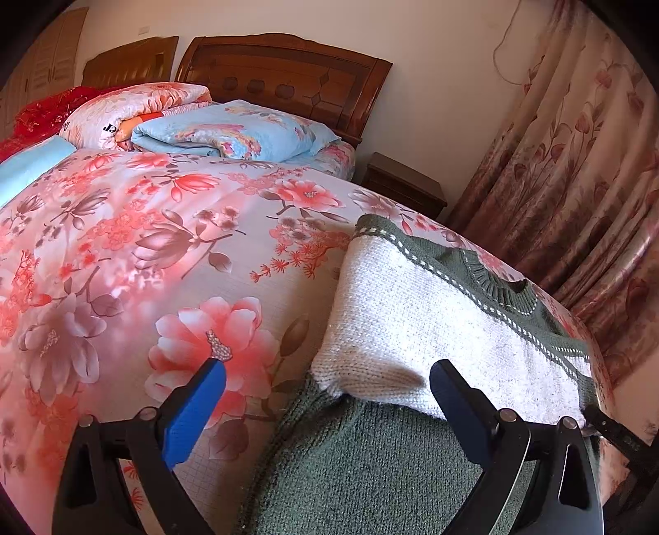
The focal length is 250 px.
Camera distance of the wooden headboard at [288, 70]? (Unit: metres) Answer in JSON.
=> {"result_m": 1.093}
Check whether pixel [424, 112] lies at a greater depth than pixel [312, 489]. Answer in JSON.
=> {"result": true}
Pixel [386, 284] from the floral bed cover at [136, 255], distance? (Unit: metres) Answer in JSON.
=> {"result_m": 0.183}
